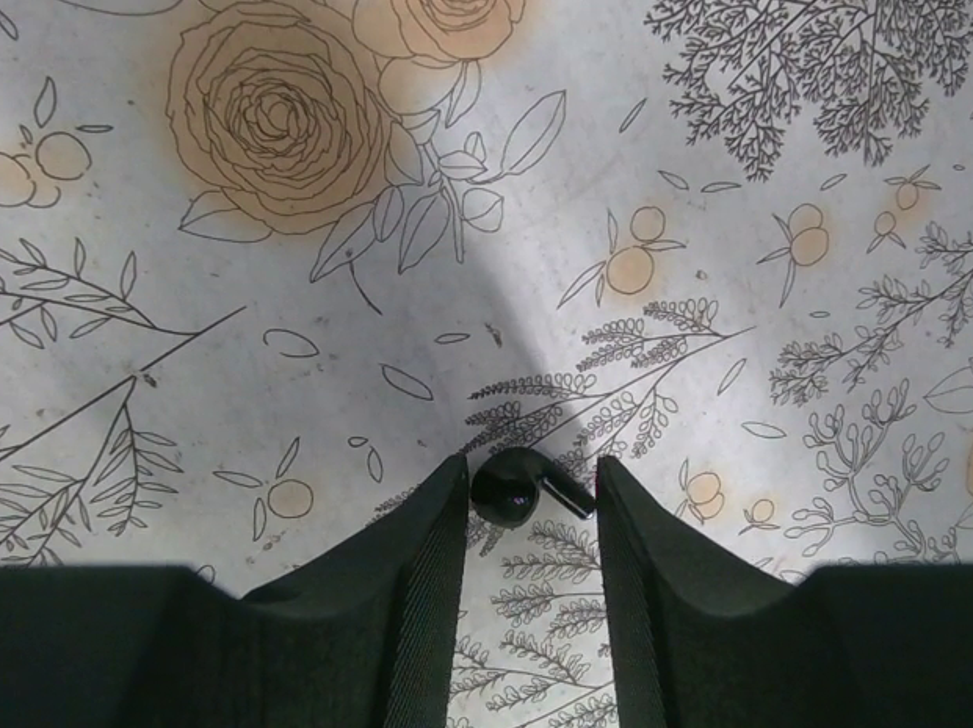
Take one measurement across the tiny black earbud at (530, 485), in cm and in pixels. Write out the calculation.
Physical span: about 1.5 cm
Endpoints: (526, 447), (534, 511)
Span in pixels = sqrt((534 - 526)^2 + (511 - 447)^2) = 64 px
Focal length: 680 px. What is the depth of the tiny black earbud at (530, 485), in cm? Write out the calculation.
Depth = focal length * physical span / span in pixels = 680 * 1.5 / 64 = 15.9 cm
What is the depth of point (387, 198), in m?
0.134
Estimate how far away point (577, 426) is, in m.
0.159
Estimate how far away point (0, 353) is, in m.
0.121
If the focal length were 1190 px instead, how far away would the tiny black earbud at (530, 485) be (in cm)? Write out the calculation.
Depth = focal length * physical span / span in pixels = 1190 * 1.5 / 64 = 27.9 cm
